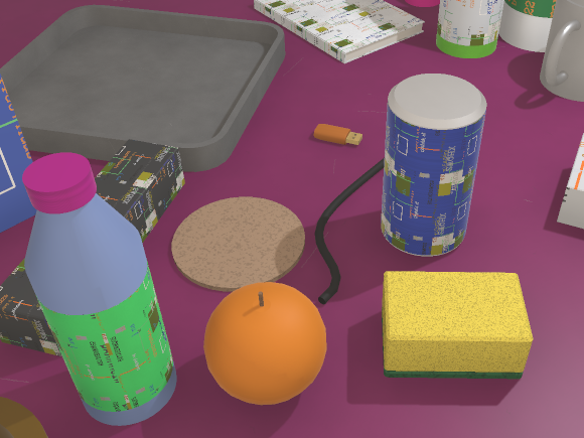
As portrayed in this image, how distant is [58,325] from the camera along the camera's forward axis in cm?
36.4

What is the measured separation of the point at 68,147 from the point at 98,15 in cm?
24.8

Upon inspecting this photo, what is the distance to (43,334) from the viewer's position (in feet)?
1.473

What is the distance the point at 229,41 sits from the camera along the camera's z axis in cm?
77.3

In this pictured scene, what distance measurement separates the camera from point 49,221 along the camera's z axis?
33.4 cm

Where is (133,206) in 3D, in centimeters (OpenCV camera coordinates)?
(-11.5, -0.9, 51.4)

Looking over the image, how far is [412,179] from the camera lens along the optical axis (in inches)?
18.34

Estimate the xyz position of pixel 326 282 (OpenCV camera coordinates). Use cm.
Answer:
(2.5, 4.6, 49.9)

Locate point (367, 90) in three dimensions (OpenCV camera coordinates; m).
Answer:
(0.076, -0.130, 0.693)

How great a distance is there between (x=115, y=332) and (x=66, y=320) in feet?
0.081

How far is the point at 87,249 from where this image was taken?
33.9 centimetres

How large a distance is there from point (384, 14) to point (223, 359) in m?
0.529

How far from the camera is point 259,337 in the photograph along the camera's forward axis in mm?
384

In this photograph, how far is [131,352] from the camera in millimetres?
383

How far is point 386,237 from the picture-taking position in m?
0.522

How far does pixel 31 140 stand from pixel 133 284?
0.322m
